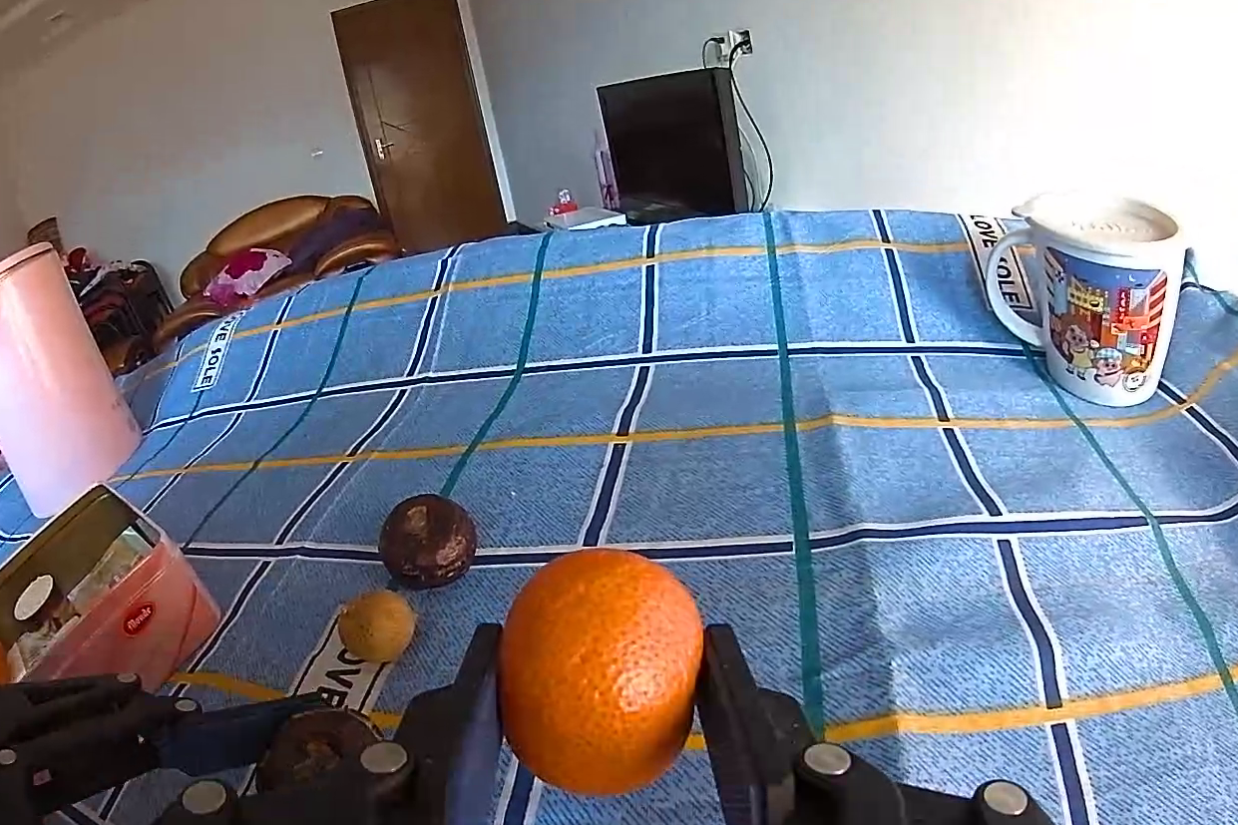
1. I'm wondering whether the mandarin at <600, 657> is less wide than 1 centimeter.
No.
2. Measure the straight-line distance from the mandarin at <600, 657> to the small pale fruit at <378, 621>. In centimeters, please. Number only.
12.5
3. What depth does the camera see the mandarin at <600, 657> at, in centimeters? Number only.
9.5
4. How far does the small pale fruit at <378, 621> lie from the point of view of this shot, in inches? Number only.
7.6
